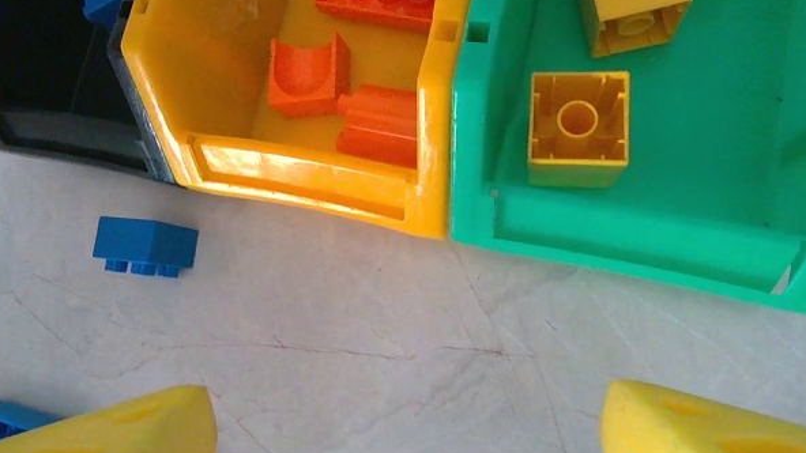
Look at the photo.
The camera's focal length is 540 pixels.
* **the green container at (621,249) L-R distance from jaws:** right 7.2 centimetres
* **the yellow-orange container at (309,188) lateral offset:** left 3.6 centimetres
